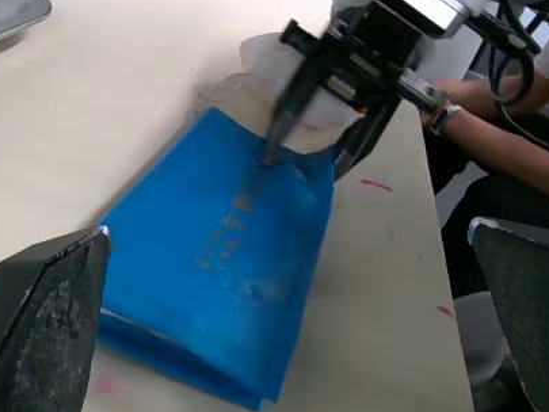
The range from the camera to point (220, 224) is 23 cm.
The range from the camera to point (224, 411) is 18 cm.
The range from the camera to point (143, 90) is 33 cm.
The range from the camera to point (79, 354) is 8 cm.
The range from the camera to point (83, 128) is 28 cm.
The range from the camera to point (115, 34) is 38 cm.
